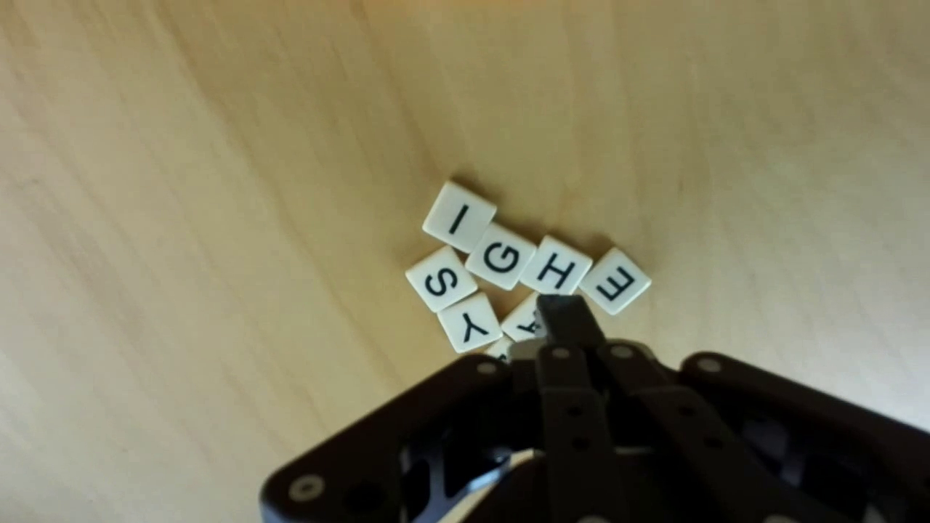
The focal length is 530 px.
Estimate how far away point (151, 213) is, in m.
0.180
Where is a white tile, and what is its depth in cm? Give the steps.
Position in the image: (615, 282)
Endpoints: (596, 264), (632, 300)
Span in pixels = sqrt((632 - 596)^2 + (300 - 264)^2) = 51 px
Physical span ≈ 1.8 cm
Distance = focal length * physical span / span in pixels = 530 * 1.8 / 51 = 18.7 cm
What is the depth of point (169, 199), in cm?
17.8
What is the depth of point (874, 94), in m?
0.161
